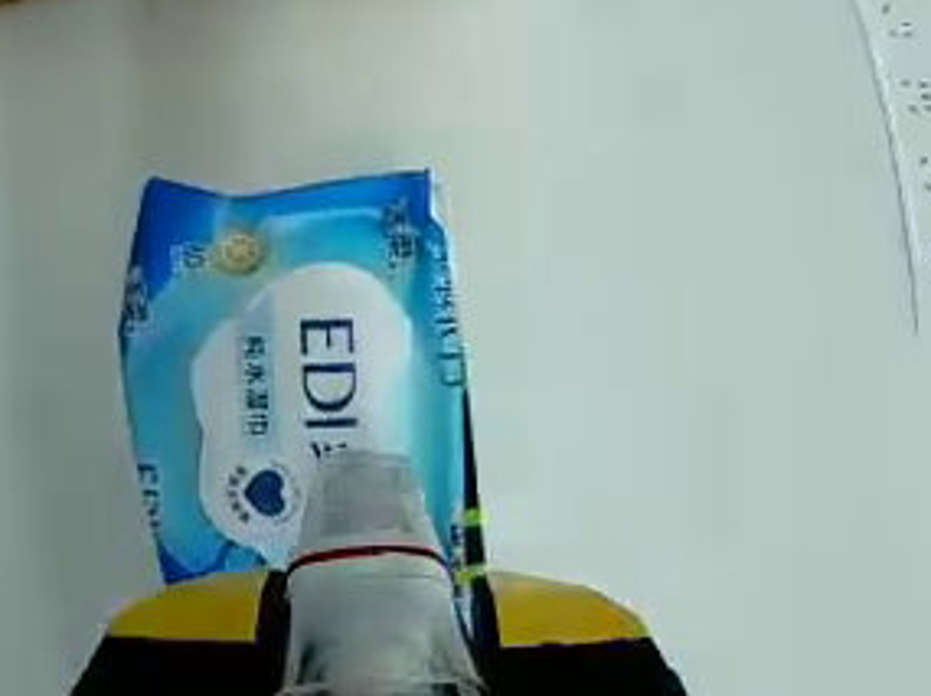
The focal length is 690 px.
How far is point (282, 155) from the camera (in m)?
0.27
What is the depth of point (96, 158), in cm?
26.6
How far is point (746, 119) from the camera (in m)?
0.27
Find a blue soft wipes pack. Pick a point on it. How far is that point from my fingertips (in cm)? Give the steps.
Where the fingertips would meet: at (432, 552), depth ~ 12.8 cm
Blue soft wipes pack: at (289, 325), depth ~ 22.4 cm
Ahead = object depth - fingertip depth = 22.4 - 12.8 = 9.6 cm
Right of the fingertips ~ -4.0 cm
Down from the fingertips ~ -3.8 cm
Straight-line distance = sqrt(ahead**2 + right**2 + down**2) = sqrt(9.6**2 + (-4.0)**2 + (-3.8)**2) = 11.1 cm
